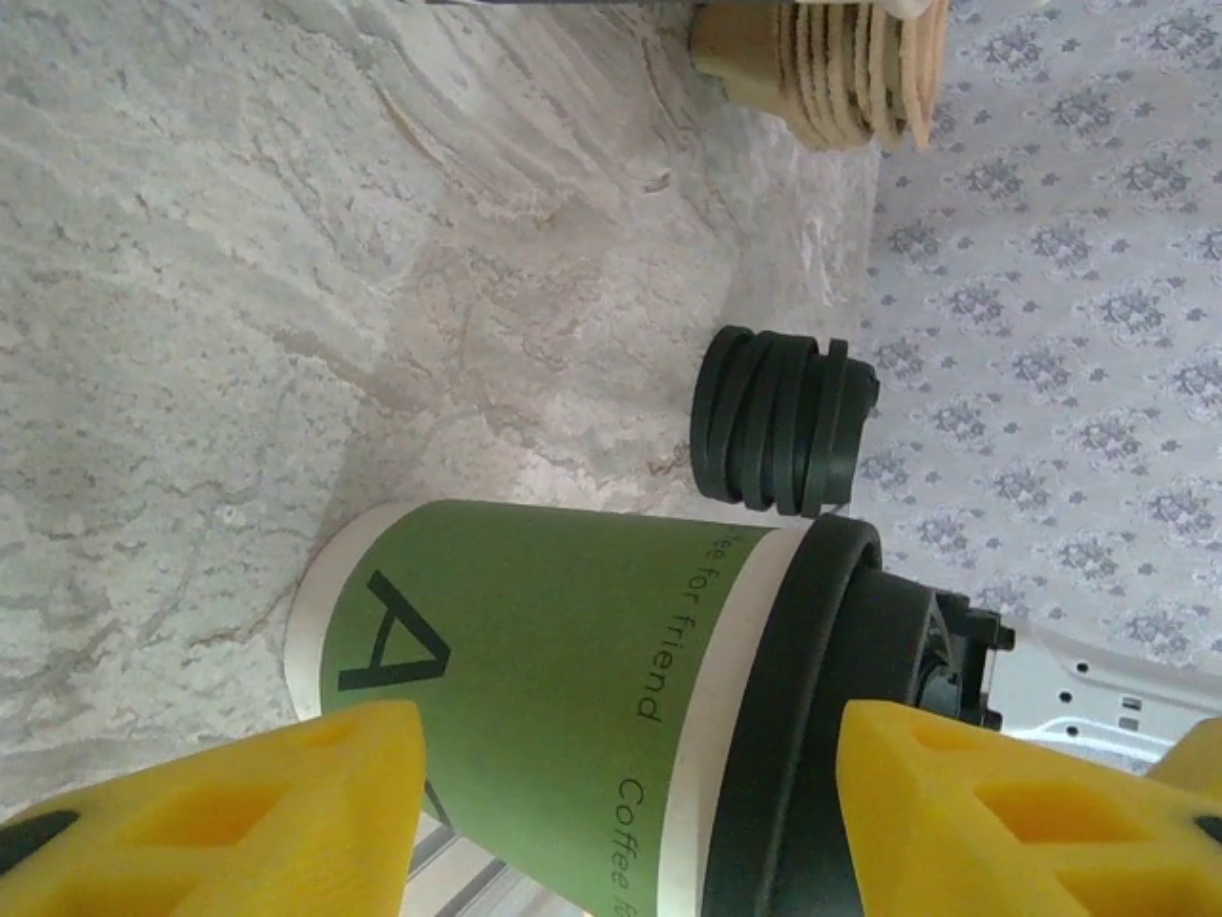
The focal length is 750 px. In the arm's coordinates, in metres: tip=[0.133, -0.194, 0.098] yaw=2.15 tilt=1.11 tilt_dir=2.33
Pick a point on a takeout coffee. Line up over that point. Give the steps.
Takeout coffee: at (556, 669)
Where the gripper would land: (166, 587)
Error right in the picture ≈ 0.021 m
Error up in the picture ≈ -0.008 m
Picture right, in the arm's axes = (cos(yaw), sin(yaw)) = (cos(2.15), sin(2.15)) = (-0.547, 0.837)
Picture up, in the arm's axes = (-sin(yaw), cos(yaw)) = (-0.837, -0.547)
Move = error right × picture right + error up × picture up = 0.021 × (-0.547, 0.837) + (-0.008) × (-0.837, -0.547) = (-0.005, 0.022) m
Goal = tip + move = (0.133, -0.194) + (-0.005, 0.022) = (0.128, -0.172) m
Length of the move = √((-0.005)² + 0.022²) = 0.023 m
Already lined up (within 0.02 m)? 0.023 ≥ 0.02, so no
